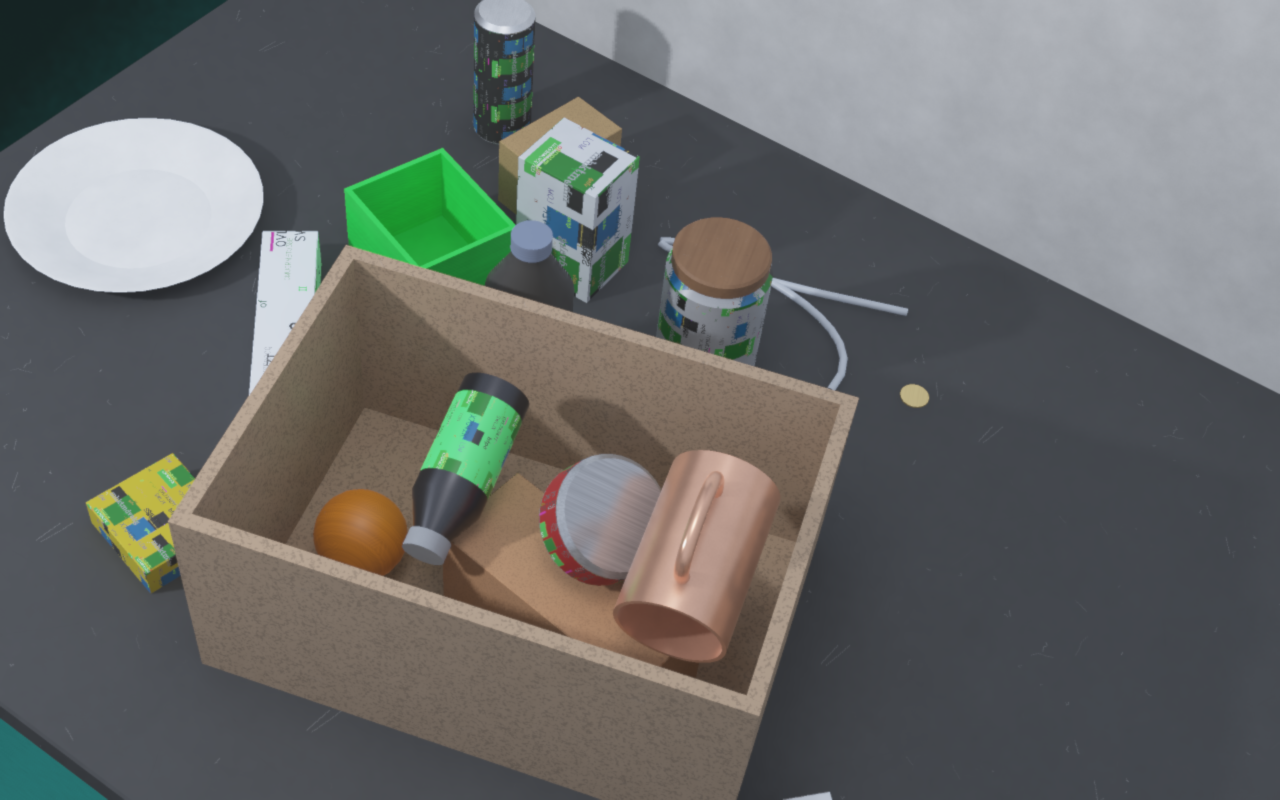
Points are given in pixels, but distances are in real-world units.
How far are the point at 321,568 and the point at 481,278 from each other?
410 millimetres

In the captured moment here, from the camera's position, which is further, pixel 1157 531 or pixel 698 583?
pixel 1157 531

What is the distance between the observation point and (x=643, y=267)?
141.1cm

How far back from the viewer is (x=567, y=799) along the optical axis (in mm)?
1087

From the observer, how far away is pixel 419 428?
127.4 centimetres

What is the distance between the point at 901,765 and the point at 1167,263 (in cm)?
50.9

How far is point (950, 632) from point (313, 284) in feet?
1.873

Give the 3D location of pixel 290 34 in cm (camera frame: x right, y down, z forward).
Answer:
(-33.8, -35.4, 157.3)

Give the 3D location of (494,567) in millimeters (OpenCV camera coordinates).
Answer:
(-99, 114, 1102)

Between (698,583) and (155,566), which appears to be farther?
(155,566)

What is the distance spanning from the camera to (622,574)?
1.069m

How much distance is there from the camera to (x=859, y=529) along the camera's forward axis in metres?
1.250

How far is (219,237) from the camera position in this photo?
137.8 centimetres

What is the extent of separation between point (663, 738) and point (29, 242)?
0.710 meters

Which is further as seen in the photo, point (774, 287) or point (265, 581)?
point (774, 287)

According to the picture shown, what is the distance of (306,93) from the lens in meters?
1.520

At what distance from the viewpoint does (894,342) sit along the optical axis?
137.9 centimetres
